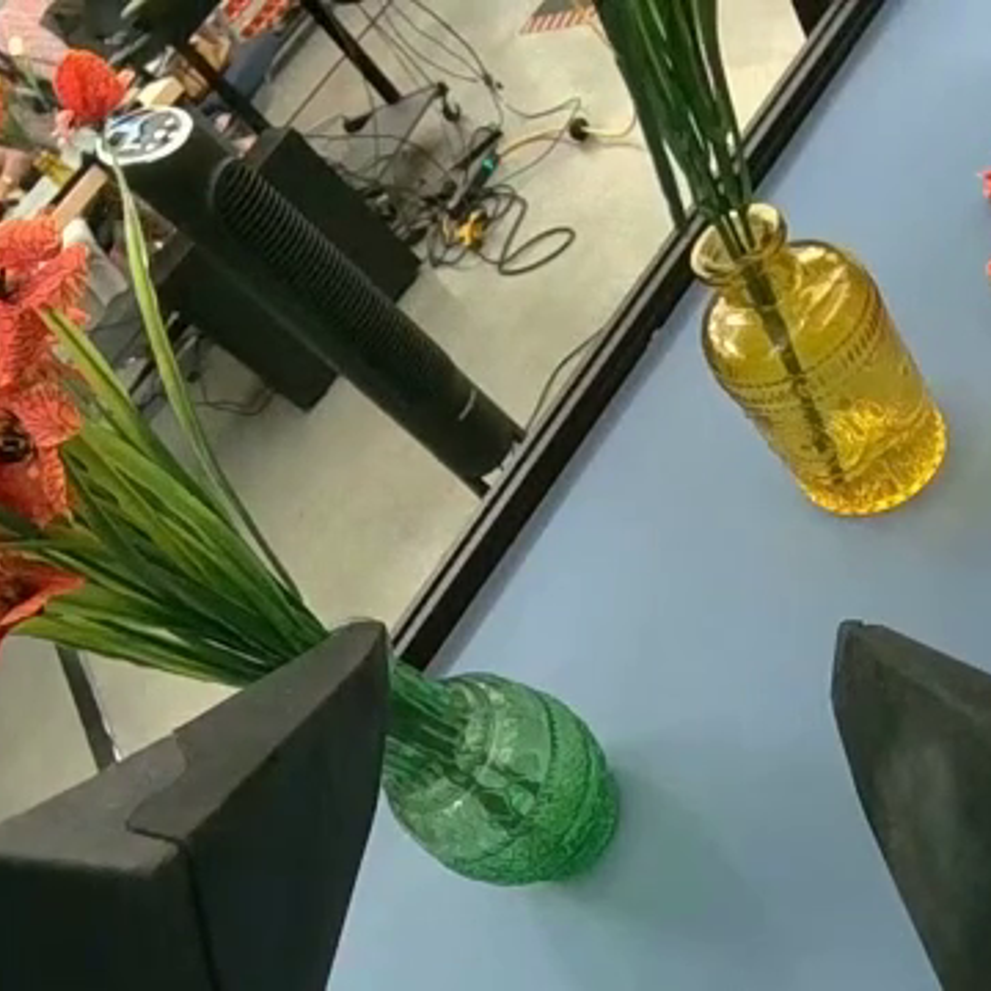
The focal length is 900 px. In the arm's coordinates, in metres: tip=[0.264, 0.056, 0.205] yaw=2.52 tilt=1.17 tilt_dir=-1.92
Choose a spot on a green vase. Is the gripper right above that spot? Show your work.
Green vase: at (505, 785)
Where the gripper would land: below the image
Offset right in the image ≈ -0.124 m
Offset up in the image ≈ 0.076 m
Image right, in the arm's axes = (cos(yaw), sin(yaw)) = (cos(2.52), sin(2.52)) = (-0.813, 0.582)
Image up, in the arm's axes = (-sin(yaw), cos(yaw)) = (-0.582, -0.813)
Move = offset right * image right + offset up * image up = -0.124 * (-0.813, 0.582) + 0.076 * (-0.582, -0.813) = (0.057, -0.134) m
New position = tip + move = (0.264, 0.056) + (0.057, -0.134) = (0.321, -0.078) m
Length of the move = sqrt(0.057^2 + (-0.134)^2) = 0.146 m
Lined up (within 0.02 m)? 0.146 >= 0.02, so no
